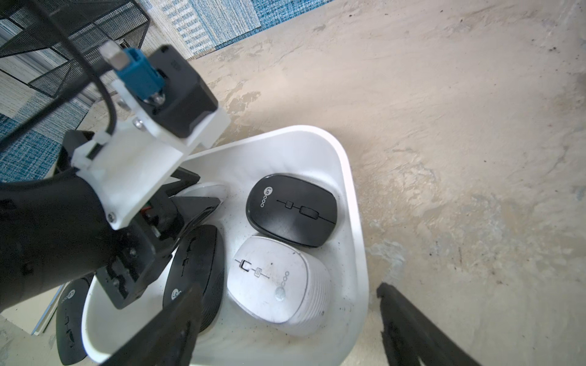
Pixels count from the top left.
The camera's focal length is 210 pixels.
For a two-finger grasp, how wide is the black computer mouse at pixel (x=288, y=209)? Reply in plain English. Approximately 5.8 cm.
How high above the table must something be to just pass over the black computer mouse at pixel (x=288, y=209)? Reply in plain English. Its top is 3.1 cm up.
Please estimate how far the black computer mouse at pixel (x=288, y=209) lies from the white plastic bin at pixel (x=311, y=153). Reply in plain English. I'd say 5.5 cm.
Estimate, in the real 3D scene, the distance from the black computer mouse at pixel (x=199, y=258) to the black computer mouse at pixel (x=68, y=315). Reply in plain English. They're about 18.9 cm apart.
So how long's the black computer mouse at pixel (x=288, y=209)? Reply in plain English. That's around 9.0 cm.
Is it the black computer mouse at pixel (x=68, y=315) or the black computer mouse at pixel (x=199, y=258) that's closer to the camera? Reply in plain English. The black computer mouse at pixel (x=199, y=258) sits closer.
